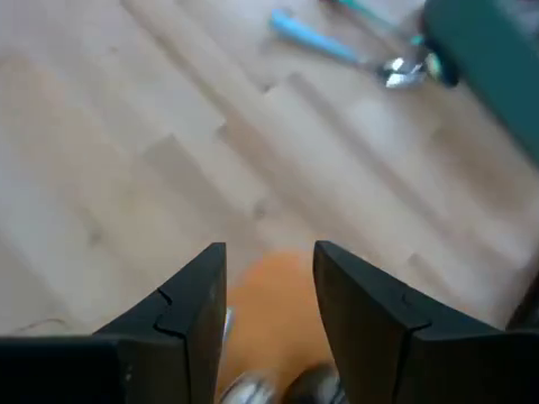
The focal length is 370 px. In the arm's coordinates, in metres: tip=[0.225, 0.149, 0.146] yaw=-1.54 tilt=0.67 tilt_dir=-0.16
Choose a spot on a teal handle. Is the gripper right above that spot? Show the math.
Teal handle: pixel (291, 28)
Where the gripper would land: (223, 290)
Error right in the picture ~ 0.056 m
Error up in the picture ~ 0.229 m
Picture right, in the arm's axes = (cos(yaw), sin(yaw)) = (cos(-1.54), sin(-1.54)) = (0.031, -1.000)
Picture up, in the arm's axes = (-sin(yaw), cos(yaw)) = (1.000, 0.031)
Move = error right * picture right + error up * picture up = 0.056 * (0.031, -1.000) + 0.229 * (1.000, 0.031) = (0.231, -0.049) m
New position = tip + move = (0.225, 0.149) + (0.231, -0.049) = (0.456, 0.100) m
Length of the move = sqrt(0.231**2 + (-0.049)**2) = 0.236 m
Lined up (within 0.02 m)? 0.236 >= 0.02, so no
